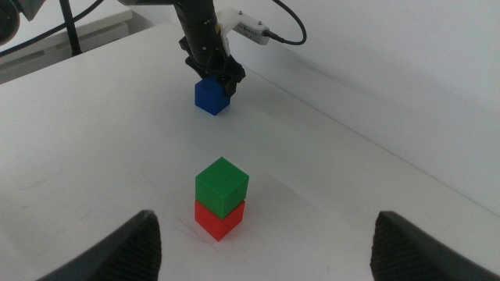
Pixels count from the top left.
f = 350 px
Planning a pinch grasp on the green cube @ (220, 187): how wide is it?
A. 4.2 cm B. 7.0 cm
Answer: B.
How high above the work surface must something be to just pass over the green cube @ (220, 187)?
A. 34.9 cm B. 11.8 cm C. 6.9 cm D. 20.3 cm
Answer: B.
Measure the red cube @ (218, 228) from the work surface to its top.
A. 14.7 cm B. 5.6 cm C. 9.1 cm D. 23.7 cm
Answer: B.
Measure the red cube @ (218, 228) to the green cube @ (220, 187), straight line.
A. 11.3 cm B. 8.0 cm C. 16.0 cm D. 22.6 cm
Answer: B.
